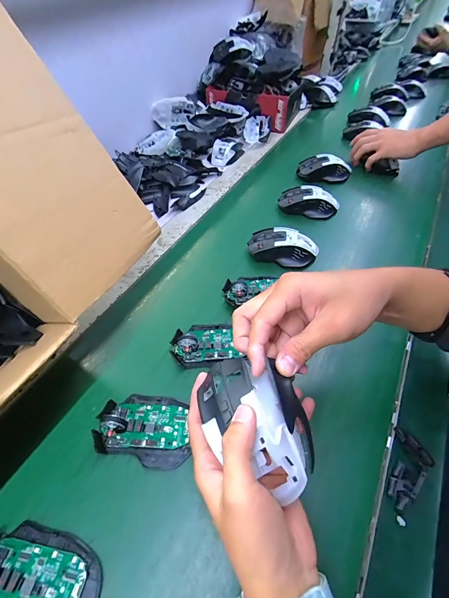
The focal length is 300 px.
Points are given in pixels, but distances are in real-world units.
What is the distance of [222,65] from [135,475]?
1.04m

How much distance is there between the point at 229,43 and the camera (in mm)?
854

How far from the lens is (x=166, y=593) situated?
255mm

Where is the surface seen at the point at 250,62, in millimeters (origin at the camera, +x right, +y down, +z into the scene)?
(78, -702, 889)

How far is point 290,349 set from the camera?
25.3 centimetres

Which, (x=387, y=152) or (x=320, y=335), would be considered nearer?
(x=320, y=335)

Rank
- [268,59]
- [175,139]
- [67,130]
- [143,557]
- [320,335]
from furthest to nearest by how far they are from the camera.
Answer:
[268,59] > [175,139] > [67,130] > [143,557] > [320,335]

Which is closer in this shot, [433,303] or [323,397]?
[433,303]

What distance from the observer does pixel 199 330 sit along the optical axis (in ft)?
1.37

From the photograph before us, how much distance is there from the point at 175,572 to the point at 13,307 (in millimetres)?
311

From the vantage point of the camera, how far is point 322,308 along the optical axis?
25.2 cm

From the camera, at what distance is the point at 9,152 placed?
0.929 feet

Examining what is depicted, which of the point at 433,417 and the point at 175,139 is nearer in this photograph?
the point at 433,417

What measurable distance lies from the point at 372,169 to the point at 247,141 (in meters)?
0.33

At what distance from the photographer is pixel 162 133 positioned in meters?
0.79

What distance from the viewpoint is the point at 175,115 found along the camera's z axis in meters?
0.81

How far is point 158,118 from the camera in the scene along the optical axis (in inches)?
31.05

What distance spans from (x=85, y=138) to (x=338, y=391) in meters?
0.44

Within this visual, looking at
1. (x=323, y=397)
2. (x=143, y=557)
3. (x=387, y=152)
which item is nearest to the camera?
(x=143, y=557)

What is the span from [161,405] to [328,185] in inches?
22.92

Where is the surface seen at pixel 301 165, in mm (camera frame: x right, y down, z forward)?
(175, -301, 679)

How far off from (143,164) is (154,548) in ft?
2.22

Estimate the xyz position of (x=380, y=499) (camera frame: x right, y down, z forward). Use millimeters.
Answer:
(153, 197, 294)
